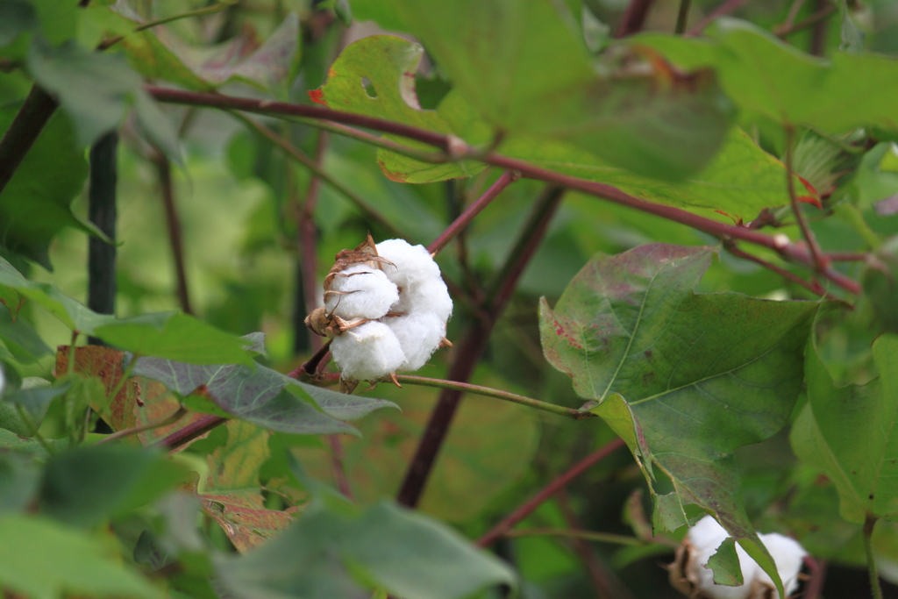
Check whether the distance from the camera to the cotton plant stem @ (512, 161) is below 0.2 metres. -> nope
From where this photo was taken, how far away is the surface at (519, 63), in meters? -> 0.45
So how far away from us is the dark vertical stake @ (105, 224) in this picture, in meters? -> 0.70
The surface at (871, 430) and the surface at (676, 135): which one is nearer to the camera? -> surface at (676, 135)
